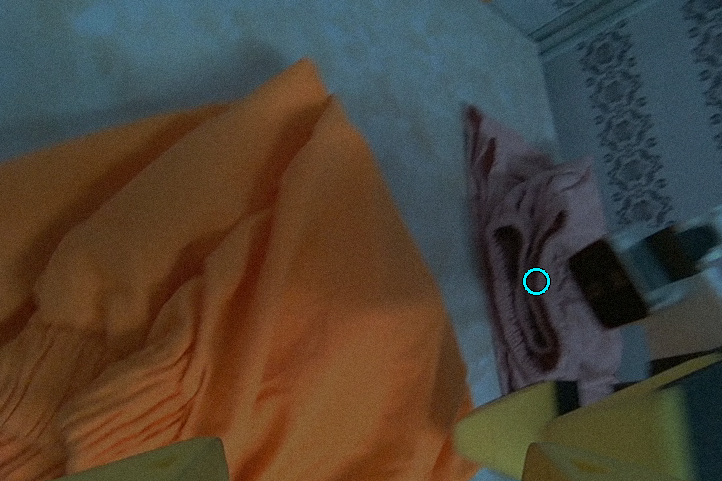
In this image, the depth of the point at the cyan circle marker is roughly 42.7 centimetres.
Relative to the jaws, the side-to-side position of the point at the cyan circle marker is 14.6 centimetres to the right.
